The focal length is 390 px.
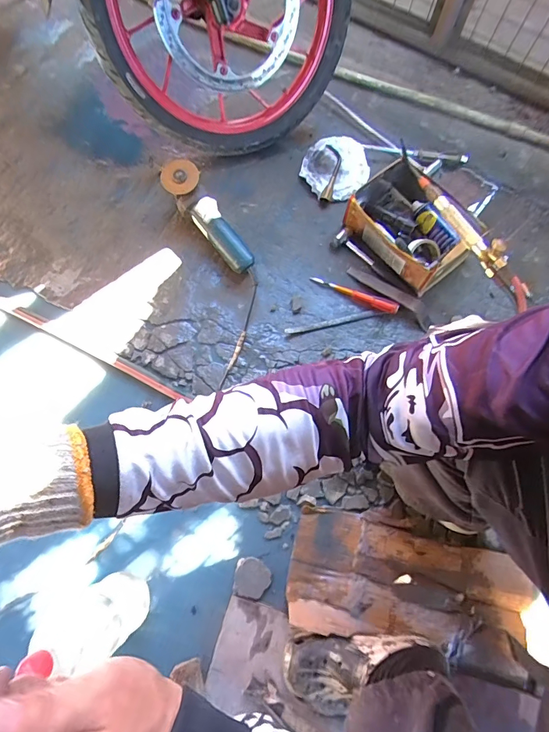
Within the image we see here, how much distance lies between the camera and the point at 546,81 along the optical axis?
1.14m

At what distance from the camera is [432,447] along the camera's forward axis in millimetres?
282

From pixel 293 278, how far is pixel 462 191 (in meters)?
0.59

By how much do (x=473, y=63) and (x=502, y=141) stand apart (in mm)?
276

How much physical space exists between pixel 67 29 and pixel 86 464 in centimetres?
149.8

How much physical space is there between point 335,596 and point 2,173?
121.6cm

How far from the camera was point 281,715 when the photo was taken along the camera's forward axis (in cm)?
61.1

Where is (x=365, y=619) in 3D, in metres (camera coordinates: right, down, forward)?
(0.155, 0.433, 0.667)

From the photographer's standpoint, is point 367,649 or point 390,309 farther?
point 390,309

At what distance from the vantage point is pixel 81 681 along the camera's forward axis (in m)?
0.21

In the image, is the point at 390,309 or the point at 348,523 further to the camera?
the point at 390,309

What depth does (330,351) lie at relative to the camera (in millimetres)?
825

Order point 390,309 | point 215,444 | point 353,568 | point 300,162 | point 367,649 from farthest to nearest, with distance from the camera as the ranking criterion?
point 300,162
point 390,309
point 353,568
point 367,649
point 215,444

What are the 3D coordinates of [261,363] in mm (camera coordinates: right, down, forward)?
(-28, -4, 823)

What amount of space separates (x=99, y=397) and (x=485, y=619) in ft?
2.75

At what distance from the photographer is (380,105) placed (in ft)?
3.55

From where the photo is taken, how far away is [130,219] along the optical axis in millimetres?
928

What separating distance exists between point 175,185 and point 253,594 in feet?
2.72

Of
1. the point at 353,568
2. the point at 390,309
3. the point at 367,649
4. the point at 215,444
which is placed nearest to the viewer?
the point at 215,444

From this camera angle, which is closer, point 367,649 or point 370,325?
point 367,649

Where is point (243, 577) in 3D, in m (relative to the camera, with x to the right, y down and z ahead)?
(-0.054, 0.375, 0.693)

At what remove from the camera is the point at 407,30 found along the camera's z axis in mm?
1126

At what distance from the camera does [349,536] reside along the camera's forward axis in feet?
2.34
